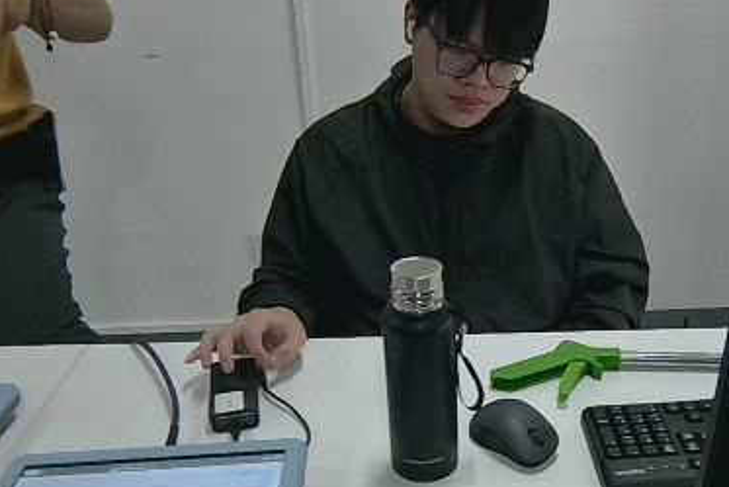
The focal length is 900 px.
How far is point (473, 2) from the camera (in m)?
1.081
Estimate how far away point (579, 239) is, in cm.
134.6
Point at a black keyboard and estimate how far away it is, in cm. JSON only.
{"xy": [647, 446], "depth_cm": 92.2}
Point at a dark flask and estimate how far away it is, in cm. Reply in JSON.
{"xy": [417, 323], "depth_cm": 82.5}
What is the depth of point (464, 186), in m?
1.256
